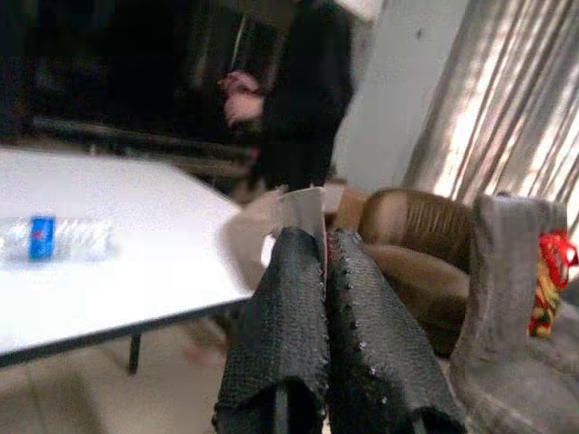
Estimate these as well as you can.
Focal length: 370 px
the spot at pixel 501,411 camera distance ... 0.87 metres
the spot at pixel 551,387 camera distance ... 0.98 metres
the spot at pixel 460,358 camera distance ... 0.93 metres
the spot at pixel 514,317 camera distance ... 1.05 metres
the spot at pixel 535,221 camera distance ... 1.09 metres
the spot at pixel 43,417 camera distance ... 0.99 metres
